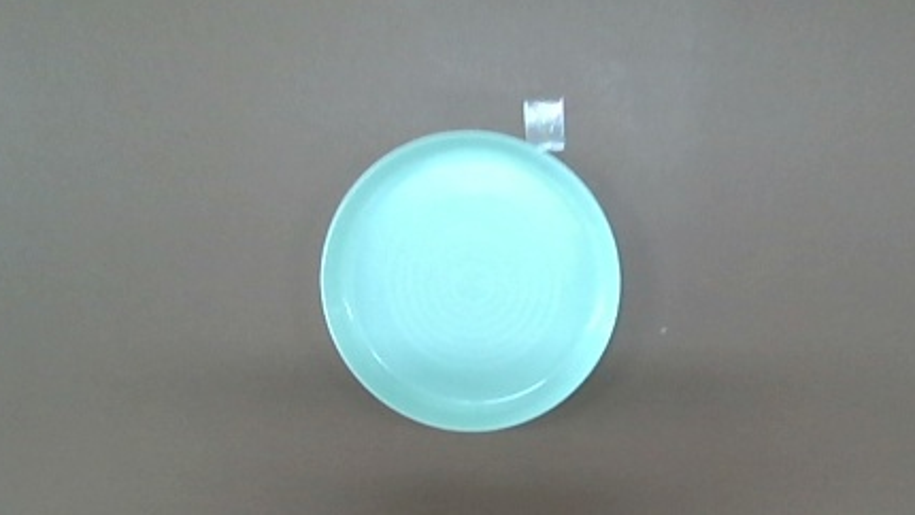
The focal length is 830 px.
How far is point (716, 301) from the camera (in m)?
0.526
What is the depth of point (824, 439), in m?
0.540
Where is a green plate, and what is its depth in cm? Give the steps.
Location: (471, 279)
Edge pixels: (418, 138), (522, 424)
Size in the image = sqrt((522 - 418)^2 + (424 - 138)^2) = 304 px
True size: about 18.7 cm
Depth = focal length * true size / size in the image = 830 * 18.7 / 304 = 51.1 cm
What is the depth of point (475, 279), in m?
0.524
